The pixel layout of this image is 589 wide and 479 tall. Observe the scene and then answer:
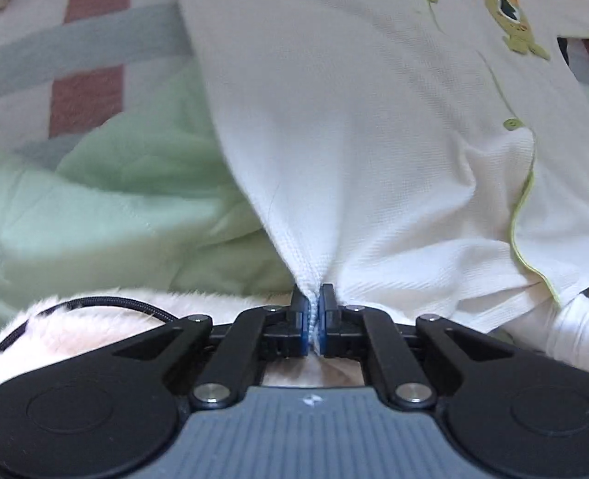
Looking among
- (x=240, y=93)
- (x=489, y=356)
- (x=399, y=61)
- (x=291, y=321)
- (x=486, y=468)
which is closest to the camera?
(x=486, y=468)

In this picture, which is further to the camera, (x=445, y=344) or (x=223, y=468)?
(x=445, y=344)

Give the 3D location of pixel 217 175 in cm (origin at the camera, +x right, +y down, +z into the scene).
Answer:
(-4.8, -3.9, 20.8)

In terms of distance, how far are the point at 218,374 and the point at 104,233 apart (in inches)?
5.38

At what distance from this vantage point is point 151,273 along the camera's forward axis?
185 mm

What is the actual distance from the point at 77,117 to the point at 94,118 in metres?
0.02

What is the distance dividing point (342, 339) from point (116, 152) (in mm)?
191

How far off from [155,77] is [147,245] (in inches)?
5.87

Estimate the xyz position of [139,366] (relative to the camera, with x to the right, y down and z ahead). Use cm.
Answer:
(-3.6, 3.0, 6.9)

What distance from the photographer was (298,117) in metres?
0.22

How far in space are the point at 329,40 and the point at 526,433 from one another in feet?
0.95

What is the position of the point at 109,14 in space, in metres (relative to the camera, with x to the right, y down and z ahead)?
(-0.176, -0.202, 0.230)

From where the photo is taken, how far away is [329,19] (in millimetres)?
257

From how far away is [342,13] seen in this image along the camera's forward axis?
0.26 m

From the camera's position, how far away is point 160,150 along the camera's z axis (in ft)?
0.67

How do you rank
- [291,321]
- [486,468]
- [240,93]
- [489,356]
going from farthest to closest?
[240,93] → [291,321] → [489,356] → [486,468]

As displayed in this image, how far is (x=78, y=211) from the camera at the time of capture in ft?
0.56

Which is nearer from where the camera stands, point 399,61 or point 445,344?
point 445,344

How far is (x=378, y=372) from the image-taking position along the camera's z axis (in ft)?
0.23

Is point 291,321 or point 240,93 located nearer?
point 291,321

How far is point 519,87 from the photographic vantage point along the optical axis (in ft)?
0.99

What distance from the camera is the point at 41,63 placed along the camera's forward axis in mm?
214

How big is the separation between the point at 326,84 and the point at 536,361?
0.23 meters
